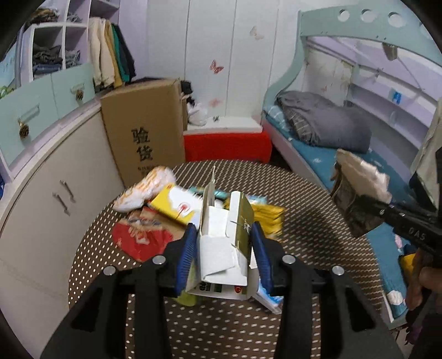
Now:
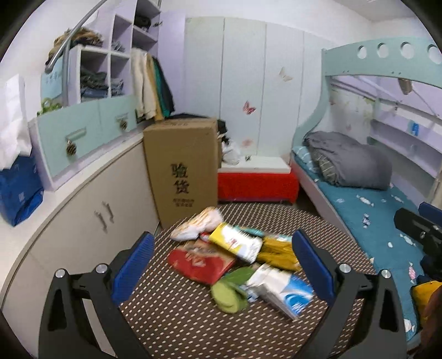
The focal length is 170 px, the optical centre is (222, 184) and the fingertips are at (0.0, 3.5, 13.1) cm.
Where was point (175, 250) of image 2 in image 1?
[118, 224]
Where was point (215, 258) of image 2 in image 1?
[159, 231]
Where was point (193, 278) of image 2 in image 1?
[138, 260]
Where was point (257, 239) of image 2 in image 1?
[217, 202]
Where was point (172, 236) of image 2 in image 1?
[115, 207]
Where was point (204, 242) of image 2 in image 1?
[152, 211]
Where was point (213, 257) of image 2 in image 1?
[157, 230]
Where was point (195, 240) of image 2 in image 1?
[140, 210]
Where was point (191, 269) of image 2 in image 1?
[136, 248]
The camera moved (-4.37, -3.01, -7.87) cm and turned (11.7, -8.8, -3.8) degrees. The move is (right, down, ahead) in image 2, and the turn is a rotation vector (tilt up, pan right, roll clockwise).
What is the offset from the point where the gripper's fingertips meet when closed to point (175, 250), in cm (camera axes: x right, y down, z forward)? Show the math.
Match in image 1: (118, 224)
Lens distortion: too large to triangulate
Depth by eye ≈ 31.5 cm
Right of the camera ≈ -9.5 cm
Down from the camera ≈ 13.3 cm
Offset = (right, down, depth) - fingertips = (-9.5, 13.3, 31.5) - (0.0, 3.5, 13.1) = (-9.5, 9.8, 18.4) cm
If I closed now, would that point be between the fingertips? no
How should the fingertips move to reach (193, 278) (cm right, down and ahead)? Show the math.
Match in image 1: (138, 260)
Lens distortion: too large to triangulate
Depth by eye ≈ 27.8 cm
Right of the camera ≈ -5.4 cm
Down from the camera ≈ 17.4 cm
Offset = (right, down, depth) - fingertips = (-5.4, 17.4, 27.8) - (0.0, 3.5, 13.1) = (-5.4, 13.9, 14.7) cm
If I closed now, would that point be between the fingertips? no
